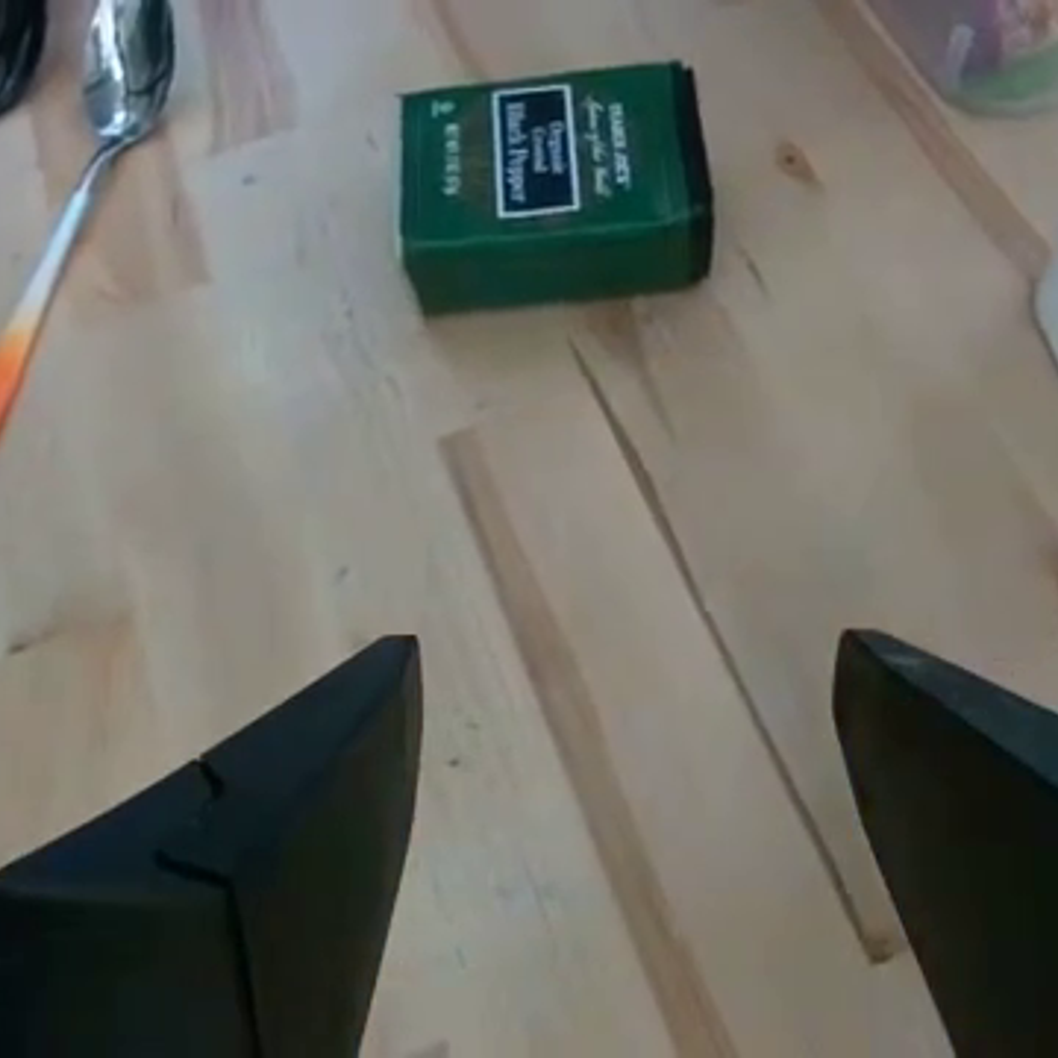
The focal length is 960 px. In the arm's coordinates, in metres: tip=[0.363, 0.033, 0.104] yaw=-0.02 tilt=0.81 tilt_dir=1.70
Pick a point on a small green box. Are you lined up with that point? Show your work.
Small green box: at (553, 163)
Where the gripper would land if lowered vertically: (688, 825)
Gap right in the picture: about -0.024 m
Gap up in the picture: about 0.163 m
Picture right, in the arm's axes = (cos(yaw), sin(yaw)) = (cos(-0.02), sin(-0.02)) = (1.000, -0.020)
Picture up, in the arm's axes = (-sin(yaw), cos(yaw)) = (0.020, 1.000)
Move = gap right * picture right + gap up * picture up = -0.024 * (1.000, -0.020) + 0.163 * (0.020, 1.000) = (-0.021, 0.163) m
Goal = tip + move = (0.363, 0.033) + (-0.021, 0.163) = (0.342, 0.196) m
Distance to move = sqrt((-0.021)^2 + 0.163^2) = 0.164 m
Lined up (within 0.02 m)? 0.164 >= 0.02, so no
